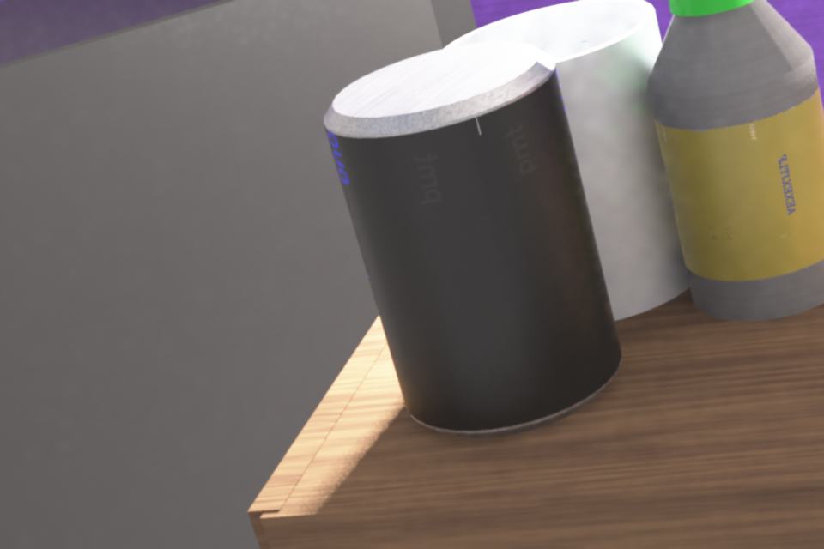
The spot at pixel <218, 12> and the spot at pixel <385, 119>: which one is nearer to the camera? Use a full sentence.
Of the spot at pixel <218, 12> and the spot at pixel <385, 119>, the camera is closer to the spot at pixel <385, 119>.

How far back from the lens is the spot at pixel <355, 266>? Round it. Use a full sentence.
The spot at pixel <355, 266> is at a depth of 7 ft.

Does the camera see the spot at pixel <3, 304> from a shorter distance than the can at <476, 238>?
No.

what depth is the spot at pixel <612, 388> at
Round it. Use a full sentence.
The spot at pixel <612, 388> is at a depth of 2 ft.

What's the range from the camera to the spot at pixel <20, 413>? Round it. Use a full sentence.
Judging by eye, the spot at pixel <20, 413> is 7 ft from the camera.

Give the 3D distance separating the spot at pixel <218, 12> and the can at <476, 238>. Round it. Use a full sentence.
distance from the spot at pixel <218, 12> to the can at <476, 238> is roughly 5 ft

